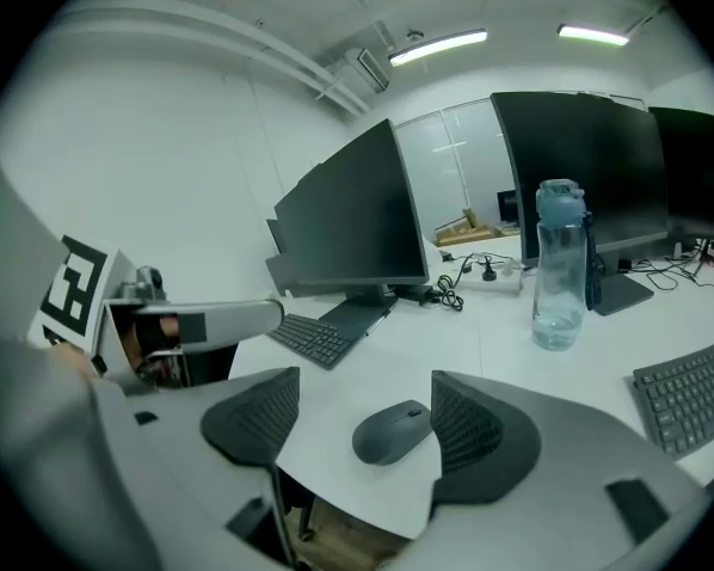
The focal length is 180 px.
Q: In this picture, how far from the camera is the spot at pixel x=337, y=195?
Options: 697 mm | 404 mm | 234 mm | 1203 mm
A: 404 mm
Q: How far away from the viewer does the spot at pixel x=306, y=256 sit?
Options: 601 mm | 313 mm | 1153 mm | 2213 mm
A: 601 mm
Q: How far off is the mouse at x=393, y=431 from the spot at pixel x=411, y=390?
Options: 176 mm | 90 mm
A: 90 mm
